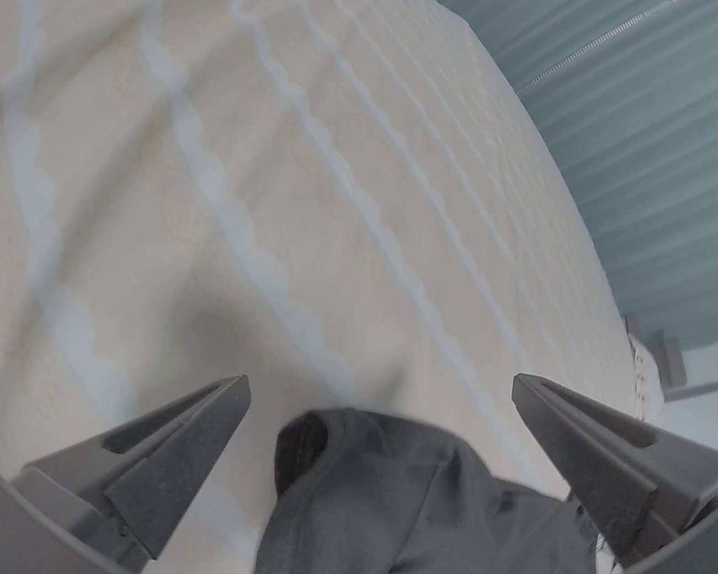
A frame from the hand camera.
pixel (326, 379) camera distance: 5.1 inches
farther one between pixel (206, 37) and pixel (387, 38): pixel (387, 38)
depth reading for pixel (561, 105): 33.7 inches
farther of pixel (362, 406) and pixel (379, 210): pixel (379, 210)
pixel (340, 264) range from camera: 5.8 inches
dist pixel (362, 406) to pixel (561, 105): 53.2 inches
